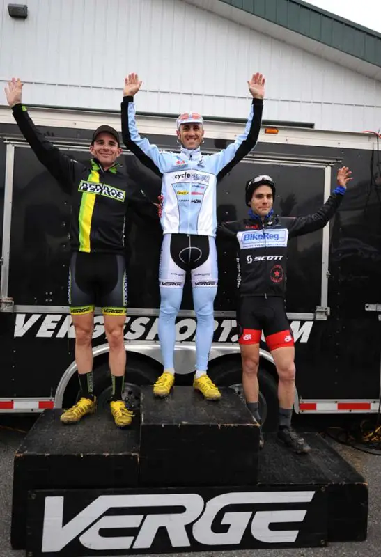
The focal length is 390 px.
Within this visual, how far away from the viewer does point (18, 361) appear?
3182 mm

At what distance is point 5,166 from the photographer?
10.3 ft

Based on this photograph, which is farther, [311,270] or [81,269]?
[311,270]

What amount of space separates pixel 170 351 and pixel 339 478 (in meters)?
1.37

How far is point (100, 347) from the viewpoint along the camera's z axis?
3.22 metres

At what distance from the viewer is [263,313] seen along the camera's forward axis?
2916 mm

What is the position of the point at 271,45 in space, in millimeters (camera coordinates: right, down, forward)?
(1311, -3781, 6262)

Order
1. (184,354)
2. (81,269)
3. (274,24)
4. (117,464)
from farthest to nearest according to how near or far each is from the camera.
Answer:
(274,24) > (184,354) > (81,269) > (117,464)

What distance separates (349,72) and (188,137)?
492 cm

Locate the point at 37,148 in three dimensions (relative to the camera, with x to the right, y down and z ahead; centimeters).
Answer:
(-110, -93, 277)

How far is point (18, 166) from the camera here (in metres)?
3.14

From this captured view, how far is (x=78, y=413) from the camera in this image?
269 centimetres

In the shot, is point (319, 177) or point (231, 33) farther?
point (231, 33)

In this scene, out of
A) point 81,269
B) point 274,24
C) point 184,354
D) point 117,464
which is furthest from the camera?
point 274,24

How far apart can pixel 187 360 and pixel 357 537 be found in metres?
1.66

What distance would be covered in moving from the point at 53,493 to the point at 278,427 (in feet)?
5.48

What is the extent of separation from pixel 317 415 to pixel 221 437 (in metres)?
2.03

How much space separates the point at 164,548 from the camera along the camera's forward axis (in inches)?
87.4

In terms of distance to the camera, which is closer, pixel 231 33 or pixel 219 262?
pixel 219 262

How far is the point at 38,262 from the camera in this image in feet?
10.4

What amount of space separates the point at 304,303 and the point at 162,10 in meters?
5.39

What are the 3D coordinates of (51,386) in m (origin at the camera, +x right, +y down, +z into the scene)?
(-1.16, 0.90, 3.22)

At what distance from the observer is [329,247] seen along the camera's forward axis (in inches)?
134
